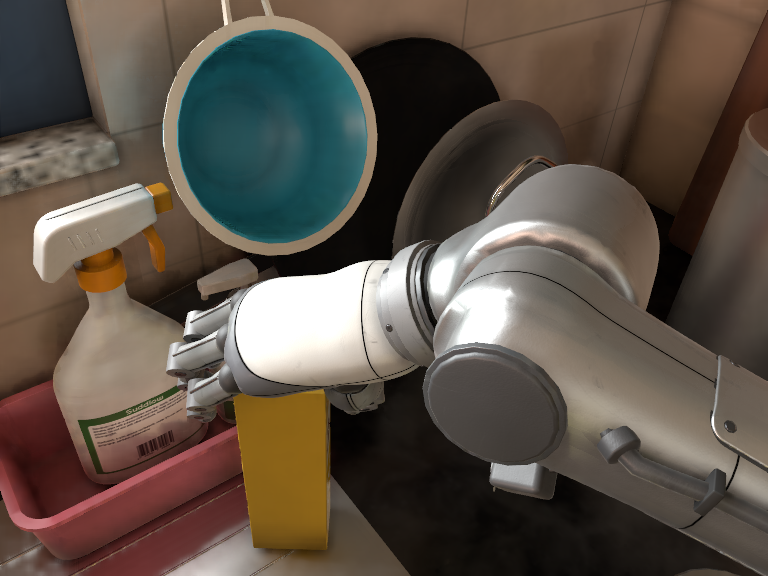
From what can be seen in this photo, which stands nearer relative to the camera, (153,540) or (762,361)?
(153,540)

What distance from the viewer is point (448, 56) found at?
0.673 meters

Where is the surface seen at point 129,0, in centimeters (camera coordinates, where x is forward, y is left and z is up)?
(47.8, 17.7, 20.0)

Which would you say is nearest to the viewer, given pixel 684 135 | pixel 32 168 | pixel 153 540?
pixel 32 168

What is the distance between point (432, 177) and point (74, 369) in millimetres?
349

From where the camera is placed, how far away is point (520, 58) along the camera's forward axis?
2.477 ft

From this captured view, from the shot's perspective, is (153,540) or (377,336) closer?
(377,336)

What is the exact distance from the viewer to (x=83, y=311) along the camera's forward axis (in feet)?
1.941

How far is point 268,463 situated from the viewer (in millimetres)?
486

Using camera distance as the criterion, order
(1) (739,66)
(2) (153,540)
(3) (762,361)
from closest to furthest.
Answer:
(2) (153,540) → (3) (762,361) → (1) (739,66)

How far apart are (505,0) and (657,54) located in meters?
0.324

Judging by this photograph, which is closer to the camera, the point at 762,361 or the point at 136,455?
the point at 136,455

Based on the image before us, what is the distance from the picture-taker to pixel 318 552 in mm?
558

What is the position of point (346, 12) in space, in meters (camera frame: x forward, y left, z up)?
(0.589, 0.032, 0.236)

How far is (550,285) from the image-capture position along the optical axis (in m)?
0.239

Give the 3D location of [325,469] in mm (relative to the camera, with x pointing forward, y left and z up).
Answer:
(491, 42, -129)

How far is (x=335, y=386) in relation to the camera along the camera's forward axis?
36.5 centimetres

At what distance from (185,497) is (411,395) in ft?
0.775

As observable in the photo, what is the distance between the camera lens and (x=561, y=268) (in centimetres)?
24.9

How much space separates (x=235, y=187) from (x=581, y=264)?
14.43 inches

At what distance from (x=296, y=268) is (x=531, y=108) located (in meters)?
0.285

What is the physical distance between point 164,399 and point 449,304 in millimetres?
380

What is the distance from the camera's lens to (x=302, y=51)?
0.499m
